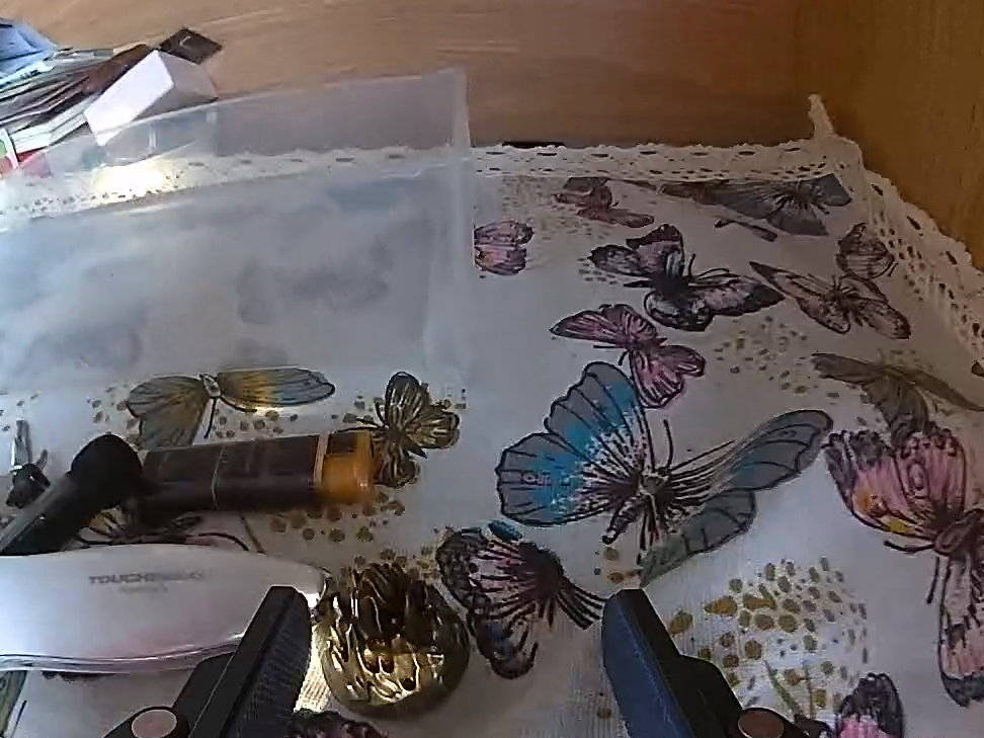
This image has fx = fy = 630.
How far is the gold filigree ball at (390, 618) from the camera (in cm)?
13.6
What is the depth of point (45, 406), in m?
0.210
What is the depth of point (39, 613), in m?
0.119
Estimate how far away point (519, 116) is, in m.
0.398
